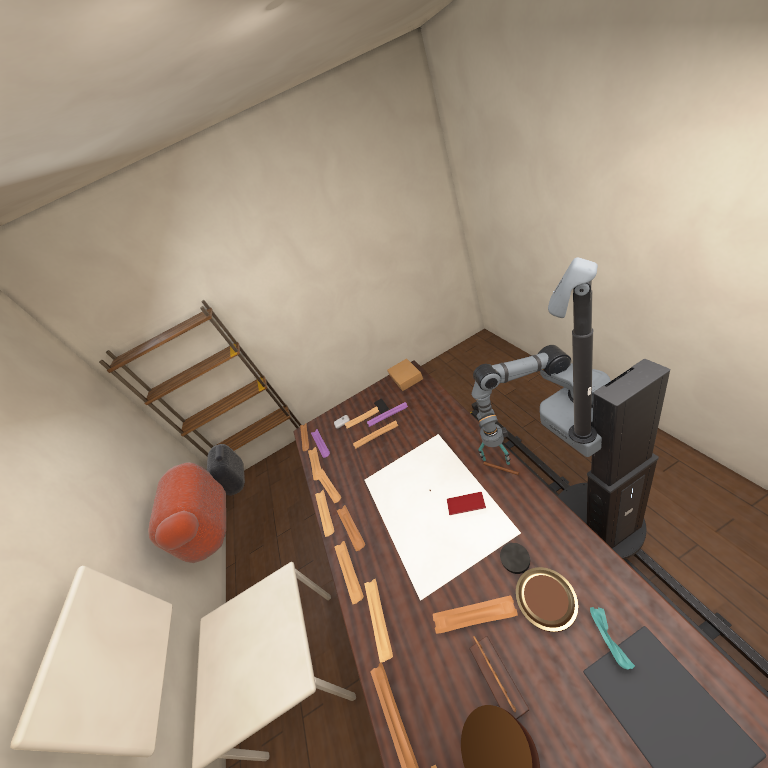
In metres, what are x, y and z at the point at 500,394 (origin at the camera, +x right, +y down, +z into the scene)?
(1.074, 0.097, 3.095)

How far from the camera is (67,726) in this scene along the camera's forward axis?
113.0cm

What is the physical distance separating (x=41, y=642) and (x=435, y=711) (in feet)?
5.329

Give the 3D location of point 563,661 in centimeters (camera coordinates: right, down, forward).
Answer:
(60.4, 93.4, 113.0)

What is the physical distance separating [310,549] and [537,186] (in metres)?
3.059

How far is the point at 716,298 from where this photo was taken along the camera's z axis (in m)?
1.598

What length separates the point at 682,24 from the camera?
4.022ft

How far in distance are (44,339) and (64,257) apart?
1.916ft

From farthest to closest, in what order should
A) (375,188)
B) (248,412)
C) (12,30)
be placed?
(248,412), (375,188), (12,30)

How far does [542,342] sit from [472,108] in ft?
6.174

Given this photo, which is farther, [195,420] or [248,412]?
[248,412]

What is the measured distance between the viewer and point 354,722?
5.870 feet

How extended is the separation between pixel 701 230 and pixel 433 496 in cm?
174.4

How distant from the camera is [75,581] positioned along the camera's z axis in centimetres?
141.2

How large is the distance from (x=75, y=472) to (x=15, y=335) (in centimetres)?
97.9

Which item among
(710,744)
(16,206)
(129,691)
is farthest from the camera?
(16,206)

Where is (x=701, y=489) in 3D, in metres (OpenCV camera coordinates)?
(1.882, 0.625, 1.990)

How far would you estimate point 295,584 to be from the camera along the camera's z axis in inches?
75.80

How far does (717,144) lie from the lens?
1311 mm

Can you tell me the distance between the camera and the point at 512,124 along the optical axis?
2.104 m

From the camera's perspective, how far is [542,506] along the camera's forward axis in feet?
4.975

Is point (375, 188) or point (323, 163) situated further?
point (375, 188)

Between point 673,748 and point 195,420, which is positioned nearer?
point 673,748
